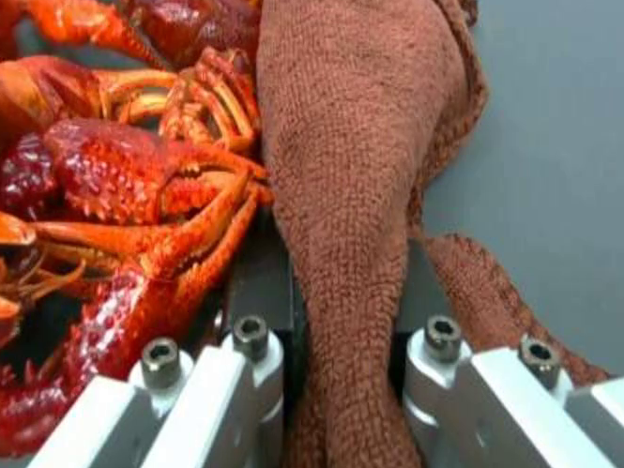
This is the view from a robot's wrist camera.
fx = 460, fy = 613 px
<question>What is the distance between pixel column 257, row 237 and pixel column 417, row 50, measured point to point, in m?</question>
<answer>Roughly 0.065m.</answer>
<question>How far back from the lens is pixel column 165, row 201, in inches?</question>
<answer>About 4.9in from the camera.</answer>
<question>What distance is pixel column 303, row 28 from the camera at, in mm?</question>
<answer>Around 133mm.</answer>
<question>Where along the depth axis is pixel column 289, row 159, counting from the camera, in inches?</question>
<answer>Looks like 4.7in.</answer>
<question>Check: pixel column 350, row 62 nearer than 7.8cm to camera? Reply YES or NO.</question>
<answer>NO.</answer>
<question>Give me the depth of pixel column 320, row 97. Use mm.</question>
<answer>Estimated at 123mm.</answer>
